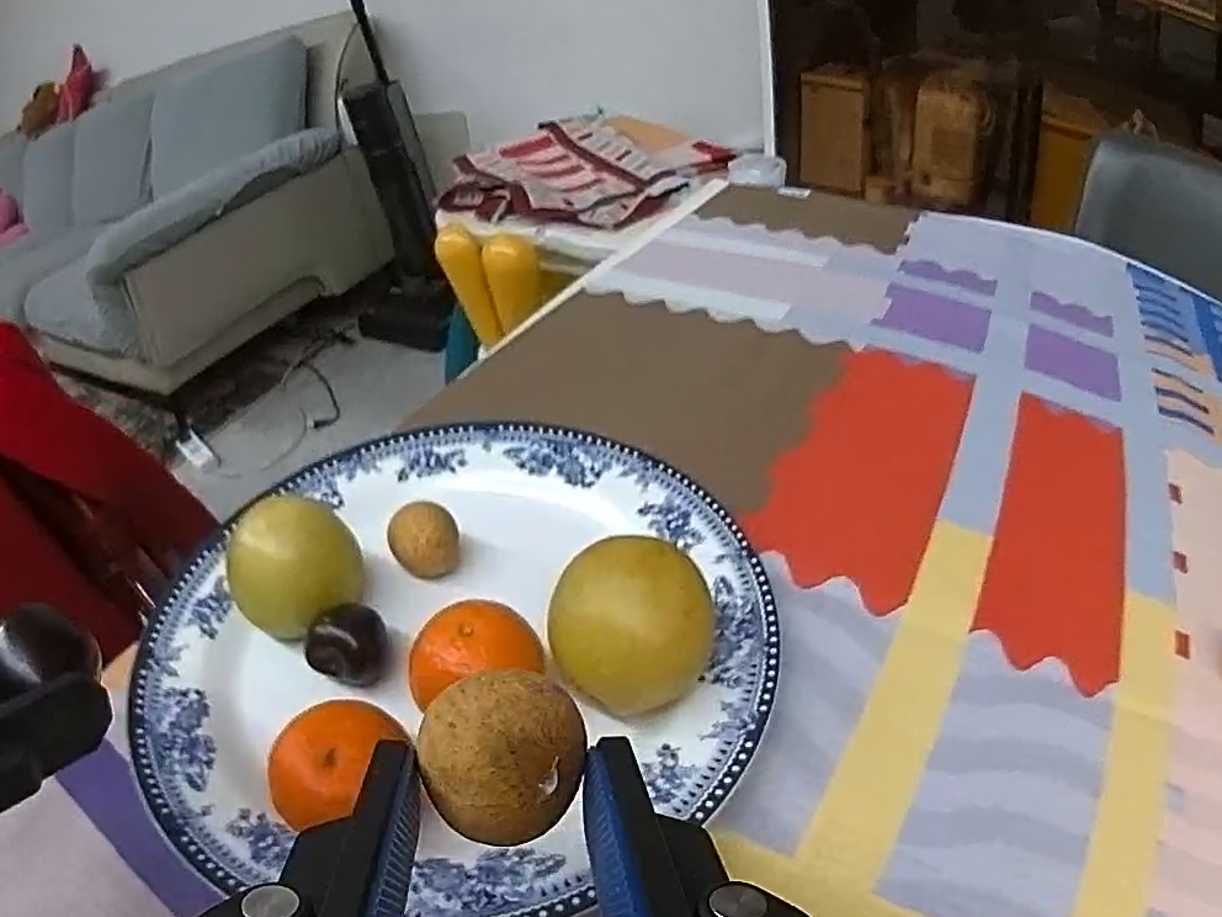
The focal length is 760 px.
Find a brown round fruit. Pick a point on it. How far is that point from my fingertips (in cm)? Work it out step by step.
Where the fingertips would meet: at (507, 767), depth ≈ 12.9 cm
Brown round fruit: at (499, 757), depth ≈ 11.0 cm
Ahead = object depth - fingertip depth = 11.0 - 12.9 = -1.9 cm
Right of the fingertips ≈ -0.1 cm
Down from the fingertips ≈ -0.7 cm
Distance = √(ahead² + right² + down²) = √((-1.9)² + (-0.1)² + (-0.7)²) = 2.0 cm
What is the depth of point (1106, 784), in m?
0.17
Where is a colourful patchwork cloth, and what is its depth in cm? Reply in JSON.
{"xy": [1043, 572], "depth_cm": 23.4}
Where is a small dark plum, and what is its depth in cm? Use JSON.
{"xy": [349, 642], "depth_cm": 23.3}
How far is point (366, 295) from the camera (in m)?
2.19
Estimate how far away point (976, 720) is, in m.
0.20
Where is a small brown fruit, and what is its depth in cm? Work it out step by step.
Pixel: (423, 537)
Opposite edges: (423, 501), (423, 579)
Apparent size = 579 - 501 = 78 px
Real size ≈ 2.8 cm
Depth = focal length × real size / apparent size = 760 × 2.8 / 78 = 27.3 cm
